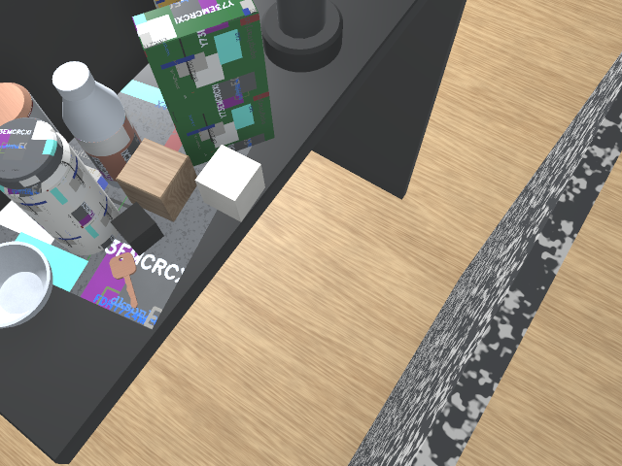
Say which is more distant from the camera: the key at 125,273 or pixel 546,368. pixel 546,368
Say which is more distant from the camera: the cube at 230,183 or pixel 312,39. pixel 312,39
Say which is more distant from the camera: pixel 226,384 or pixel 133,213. pixel 226,384
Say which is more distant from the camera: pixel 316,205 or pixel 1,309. pixel 316,205
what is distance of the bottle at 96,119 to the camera 44.6 centimetres
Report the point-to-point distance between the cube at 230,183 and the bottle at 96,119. 12.6 centimetres
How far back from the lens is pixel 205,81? 44.9 centimetres
